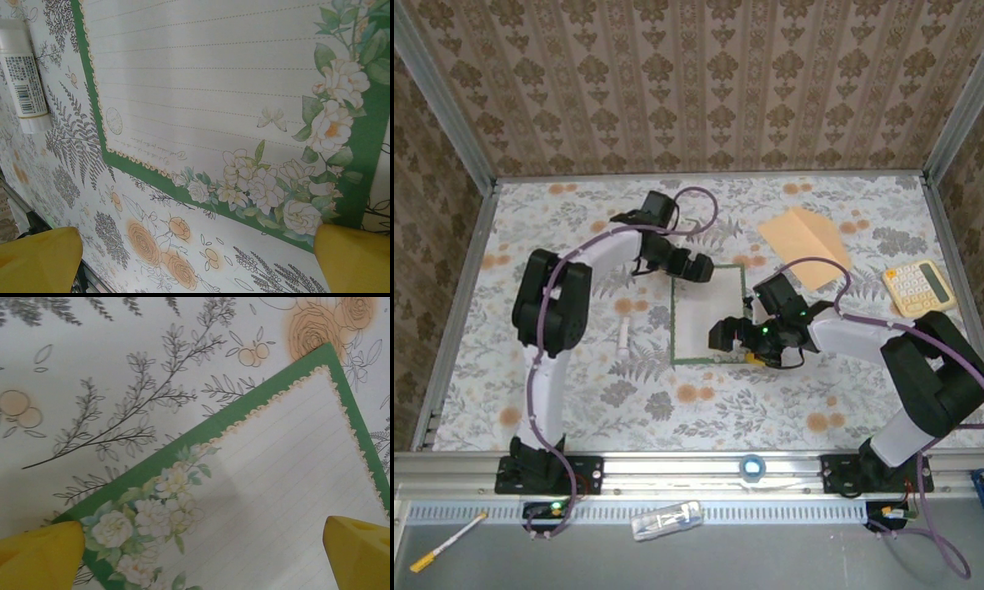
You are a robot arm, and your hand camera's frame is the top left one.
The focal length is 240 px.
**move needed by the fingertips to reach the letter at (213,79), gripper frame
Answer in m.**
0.006 right, then 0.054 up, then 0.034 forward

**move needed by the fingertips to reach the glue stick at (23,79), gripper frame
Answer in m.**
0.153 left, then 0.037 up, then 0.145 forward

